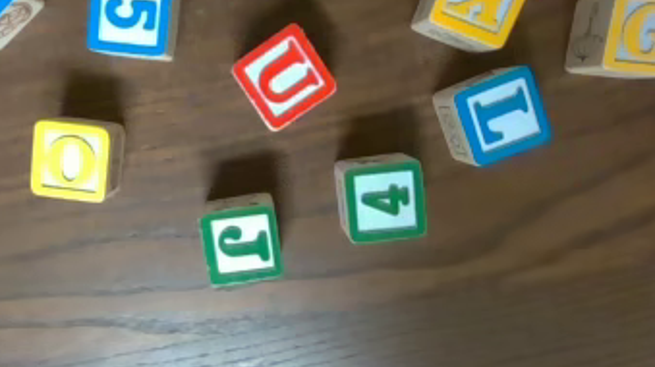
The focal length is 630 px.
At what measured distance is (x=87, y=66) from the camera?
0.854ft

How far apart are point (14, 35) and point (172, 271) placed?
0.123 m

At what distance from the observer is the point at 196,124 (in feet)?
0.882

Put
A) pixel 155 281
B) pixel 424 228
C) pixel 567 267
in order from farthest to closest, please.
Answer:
pixel 567 267 > pixel 155 281 > pixel 424 228

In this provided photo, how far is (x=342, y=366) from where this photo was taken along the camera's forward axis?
11.46 inches

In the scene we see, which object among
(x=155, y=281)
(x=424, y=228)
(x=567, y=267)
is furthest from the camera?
(x=567, y=267)

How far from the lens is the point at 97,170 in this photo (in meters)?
0.237

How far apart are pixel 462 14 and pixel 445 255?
104 millimetres

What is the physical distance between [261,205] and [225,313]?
6.5 cm

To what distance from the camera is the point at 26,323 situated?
0.890ft

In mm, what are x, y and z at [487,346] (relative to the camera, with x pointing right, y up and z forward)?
(72, -75, 297)

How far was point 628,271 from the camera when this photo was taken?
29.9 cm

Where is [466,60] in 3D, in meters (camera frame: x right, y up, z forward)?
(0.056, 0.051, 0.278)

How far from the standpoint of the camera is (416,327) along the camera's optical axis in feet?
0.959

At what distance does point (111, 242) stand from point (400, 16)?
15.8 cm

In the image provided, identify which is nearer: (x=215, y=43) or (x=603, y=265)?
(x=215, y=43)

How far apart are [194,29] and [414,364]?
0.589 feet

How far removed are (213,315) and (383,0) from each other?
15.5 cm

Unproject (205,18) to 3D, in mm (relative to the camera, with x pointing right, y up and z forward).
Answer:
(-52, 69, 264)

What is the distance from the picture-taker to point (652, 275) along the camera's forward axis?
0.987 ft

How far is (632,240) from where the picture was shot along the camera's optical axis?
0.977 ft

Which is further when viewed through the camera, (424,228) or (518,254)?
(518,254)

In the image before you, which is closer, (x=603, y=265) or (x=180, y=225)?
(x=180, y=225)
